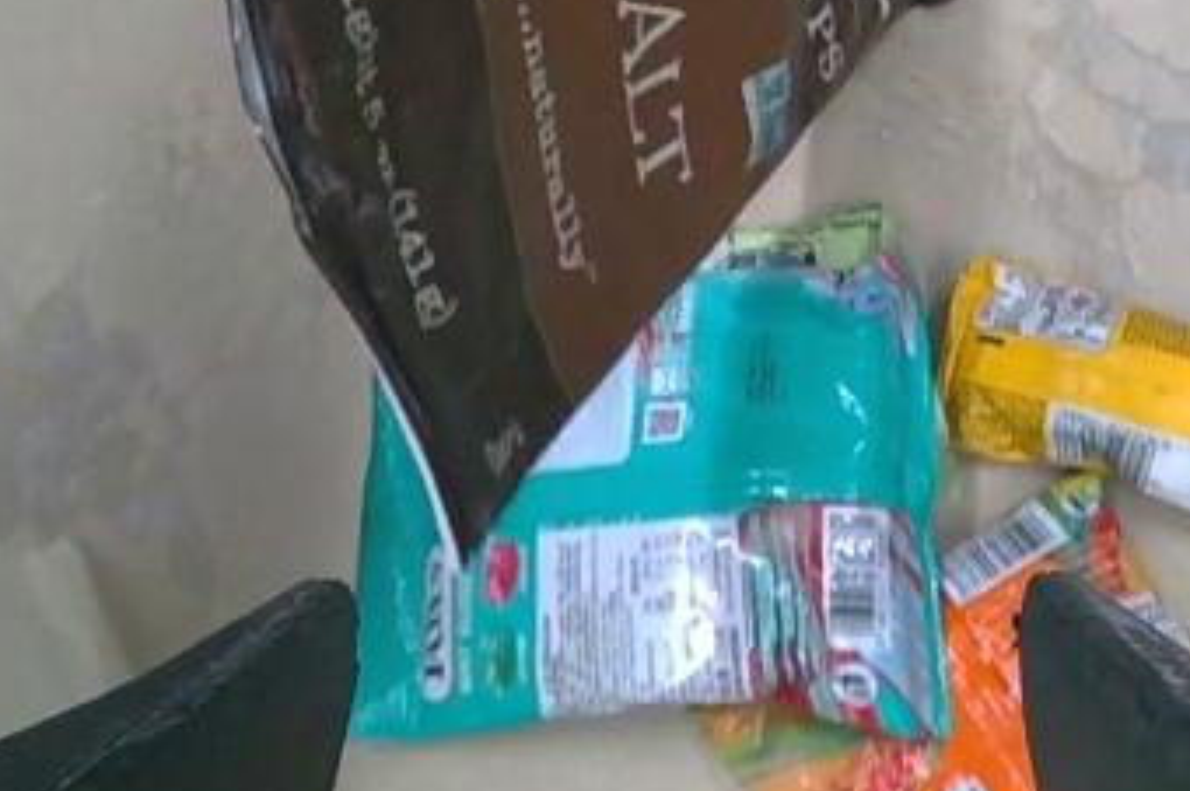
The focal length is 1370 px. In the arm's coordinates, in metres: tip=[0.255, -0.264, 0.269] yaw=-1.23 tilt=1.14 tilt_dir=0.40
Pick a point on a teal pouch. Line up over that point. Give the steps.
Teal pouch: at (715, 544)
Where the gripper would land: (808, 723)
Error right in the picture: about -0.023 m
Error up in the picture: about 0.044 m
Picture right, in the arm's axes = (cos(yaw), sin(yaw)) = (cos(-1.23), sin(-1.23)) = (0.334, -0.942)
Picture up, in the arm's axes = (-sin(yaw), cos(yaw)) = (0.942, 0.334)
Move = error right * picture right + error up * picture up = -0.023 * (0.334, -0.942) + 0.044 * (0.942, 0.334) = (0.034, 0.036) m
New position = tip + move = (0.255, -0.264) + (0.034, 0.036) = (0.289, -0.228) m
Distance to move = sqrt(0.034^2 + 0.036^2) = 0.050 m
Already lined up (within 0.02 m)? 0.050 >= 0.02, so no
